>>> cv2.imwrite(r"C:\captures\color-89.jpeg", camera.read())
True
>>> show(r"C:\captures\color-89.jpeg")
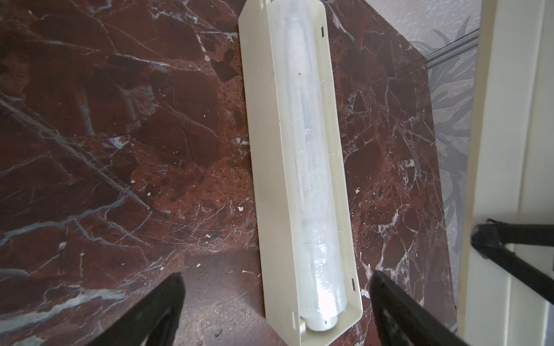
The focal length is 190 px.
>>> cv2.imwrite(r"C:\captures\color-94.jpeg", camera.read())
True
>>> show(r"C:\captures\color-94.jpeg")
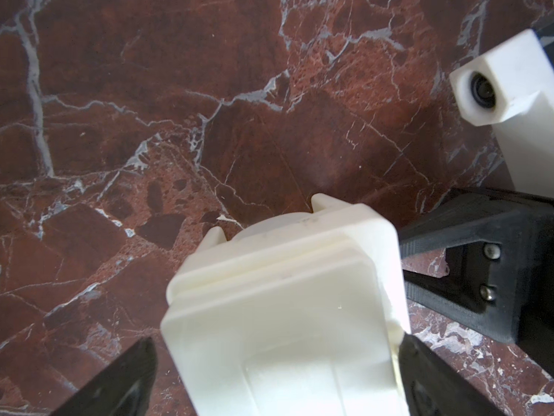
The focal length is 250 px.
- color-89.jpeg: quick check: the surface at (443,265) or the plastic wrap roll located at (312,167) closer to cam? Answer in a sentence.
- That's the plastic wrap roll located at (312,167).
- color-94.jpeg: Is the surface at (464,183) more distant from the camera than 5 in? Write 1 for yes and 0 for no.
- 1
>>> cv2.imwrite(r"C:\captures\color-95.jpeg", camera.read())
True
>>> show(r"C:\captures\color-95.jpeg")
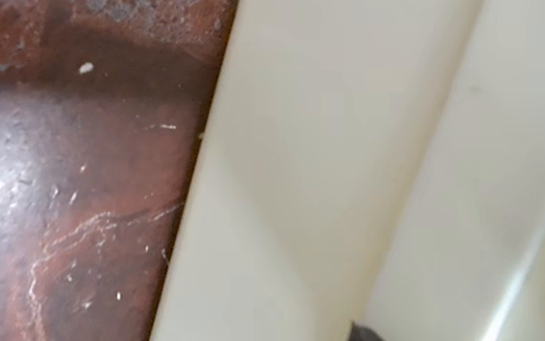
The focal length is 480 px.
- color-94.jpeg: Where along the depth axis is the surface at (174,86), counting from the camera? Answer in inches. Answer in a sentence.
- It's about 6 in away.
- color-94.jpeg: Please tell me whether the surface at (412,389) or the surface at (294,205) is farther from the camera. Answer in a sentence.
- The more distant is the surface at (294,205).
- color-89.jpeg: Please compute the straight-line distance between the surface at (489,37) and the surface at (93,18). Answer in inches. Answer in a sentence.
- I get 12 in.
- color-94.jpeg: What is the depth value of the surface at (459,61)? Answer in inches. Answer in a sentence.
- It's about 7 in away.
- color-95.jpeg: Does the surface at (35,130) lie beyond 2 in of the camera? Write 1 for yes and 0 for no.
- 1
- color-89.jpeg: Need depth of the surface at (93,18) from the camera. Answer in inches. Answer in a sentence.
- I'd estimate 6 in.
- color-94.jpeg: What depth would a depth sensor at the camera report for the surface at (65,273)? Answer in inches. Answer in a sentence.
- The depth is 7 in.
